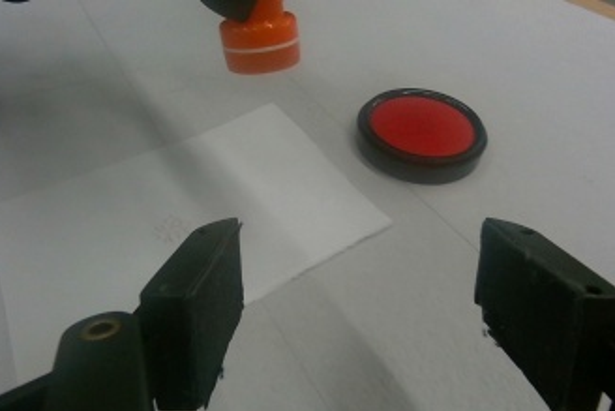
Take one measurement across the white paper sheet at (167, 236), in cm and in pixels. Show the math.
Physical size ≈ 15.0 cm
Edge pixels: (4, 296), (341, 173)
Size in pixels = √((341 − 4)² + (296 − 173)²) = 359 px
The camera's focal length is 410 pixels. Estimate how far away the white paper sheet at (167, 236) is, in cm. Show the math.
Distance from the camera = focal length × physical size / size in pixels = 410 × 15.0 / 359 = 17.1 cm
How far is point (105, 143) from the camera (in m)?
0.21
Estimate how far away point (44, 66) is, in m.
0.26
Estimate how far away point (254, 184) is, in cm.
19.8
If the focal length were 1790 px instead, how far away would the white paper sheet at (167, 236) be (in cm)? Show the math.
Distance from the camera = focal length × physical size / size in pixels = 1790 × 15.0 / 359 = 74.8 cm
